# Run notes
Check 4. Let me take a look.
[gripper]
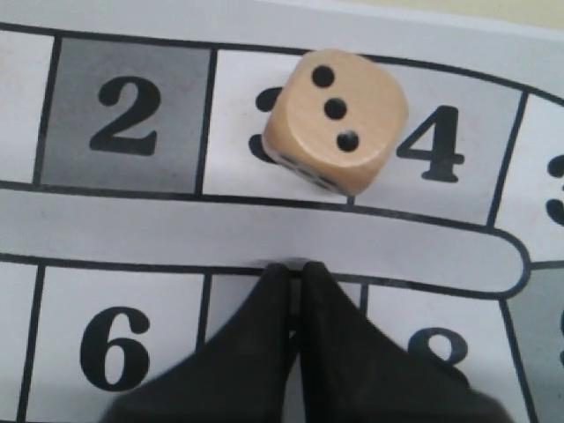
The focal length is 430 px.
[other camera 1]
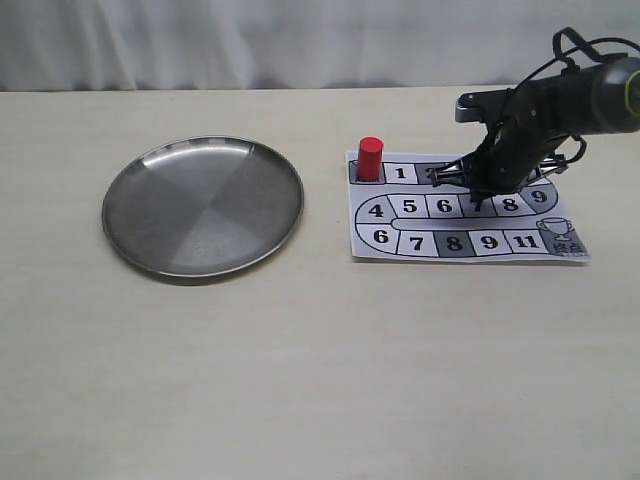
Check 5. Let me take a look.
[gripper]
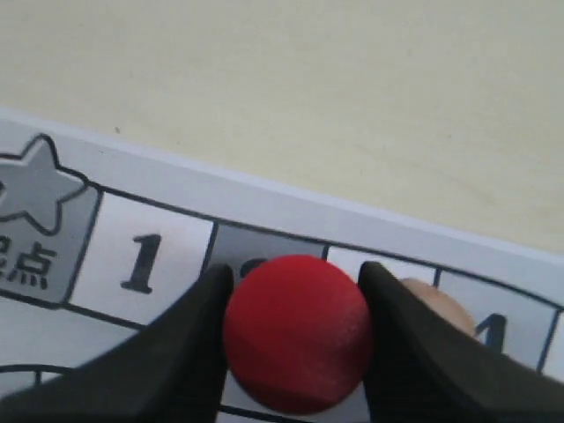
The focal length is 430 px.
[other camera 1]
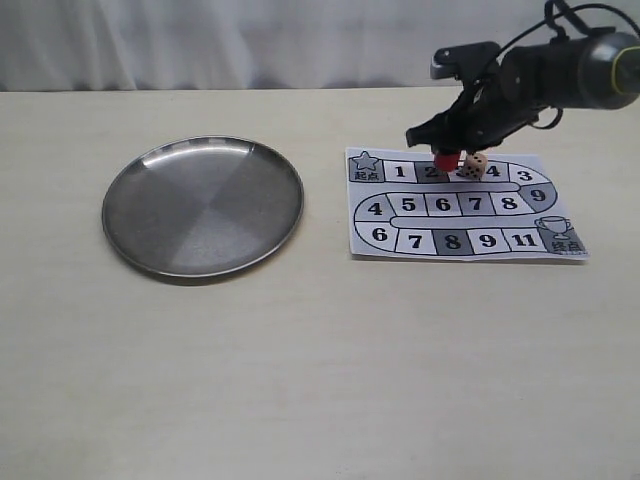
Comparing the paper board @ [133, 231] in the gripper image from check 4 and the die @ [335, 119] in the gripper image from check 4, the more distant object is the paper board.
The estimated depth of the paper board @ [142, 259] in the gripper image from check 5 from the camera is 0.172 m.
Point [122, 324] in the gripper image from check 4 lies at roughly 0.124 m from the camera.
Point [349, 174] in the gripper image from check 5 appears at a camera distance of 0.182 m.
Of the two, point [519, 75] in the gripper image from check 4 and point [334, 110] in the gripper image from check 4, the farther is point [519, 75] in the gripper image from check 4.
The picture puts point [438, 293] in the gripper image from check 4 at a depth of 0.129 m.
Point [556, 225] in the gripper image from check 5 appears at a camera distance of 0.181 m.
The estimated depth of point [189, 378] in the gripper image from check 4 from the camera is 0.062 m.
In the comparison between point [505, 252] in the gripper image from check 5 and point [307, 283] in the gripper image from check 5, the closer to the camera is point [307, 283] in the gripper image from check 5.
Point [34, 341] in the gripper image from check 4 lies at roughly 0.123 m from the camera.
